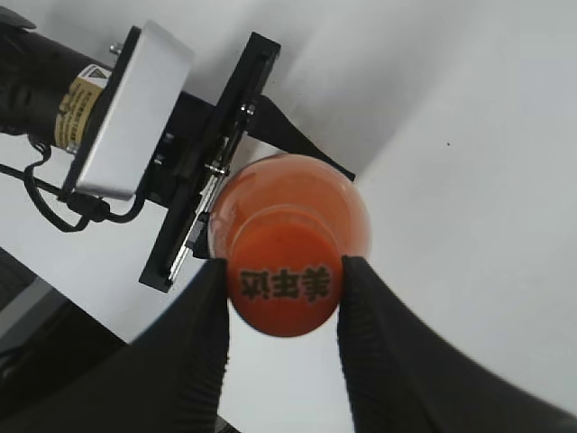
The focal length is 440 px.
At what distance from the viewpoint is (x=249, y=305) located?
107mm

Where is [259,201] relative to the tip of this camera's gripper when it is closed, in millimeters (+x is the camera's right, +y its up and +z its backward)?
(-9, 25, -16)

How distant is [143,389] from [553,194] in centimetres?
34.8

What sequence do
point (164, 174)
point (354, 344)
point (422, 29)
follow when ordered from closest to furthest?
point (354, 344) → point (164, 174) → point (422, 29)

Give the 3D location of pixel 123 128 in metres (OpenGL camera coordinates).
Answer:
(-0.064, 0.027, -0.170)

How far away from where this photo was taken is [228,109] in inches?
9.57

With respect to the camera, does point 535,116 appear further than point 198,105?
Yes

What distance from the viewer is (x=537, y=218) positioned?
1.105 feet

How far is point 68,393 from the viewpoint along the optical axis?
6.6cm

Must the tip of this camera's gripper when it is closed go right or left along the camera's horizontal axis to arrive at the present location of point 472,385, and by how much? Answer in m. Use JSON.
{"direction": "right", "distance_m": 0.028}

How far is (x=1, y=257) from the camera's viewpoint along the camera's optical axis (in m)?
1.19

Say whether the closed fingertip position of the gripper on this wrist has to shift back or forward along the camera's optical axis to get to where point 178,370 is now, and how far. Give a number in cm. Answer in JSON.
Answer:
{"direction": "back", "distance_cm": 5.0}

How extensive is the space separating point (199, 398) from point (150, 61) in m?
0.13

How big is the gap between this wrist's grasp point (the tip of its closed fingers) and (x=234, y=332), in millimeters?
248

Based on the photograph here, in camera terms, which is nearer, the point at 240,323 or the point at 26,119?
the point at 26,119

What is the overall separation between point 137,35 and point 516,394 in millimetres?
166

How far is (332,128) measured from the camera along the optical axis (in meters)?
0.34

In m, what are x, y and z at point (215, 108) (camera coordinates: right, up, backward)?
(-0.041, 0.050, -0.242)

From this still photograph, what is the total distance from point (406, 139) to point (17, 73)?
0.25m

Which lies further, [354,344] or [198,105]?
[198,105]

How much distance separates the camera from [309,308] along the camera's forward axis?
10.6 centimetres

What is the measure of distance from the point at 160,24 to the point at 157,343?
306 mm

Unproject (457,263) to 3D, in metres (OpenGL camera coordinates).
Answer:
(0.128, -0.049, -0.342)

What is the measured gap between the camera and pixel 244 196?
5.73 inches

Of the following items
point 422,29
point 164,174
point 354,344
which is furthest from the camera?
point 422,29

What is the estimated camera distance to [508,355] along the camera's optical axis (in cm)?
34.8

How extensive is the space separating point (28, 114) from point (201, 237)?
111 millimetres
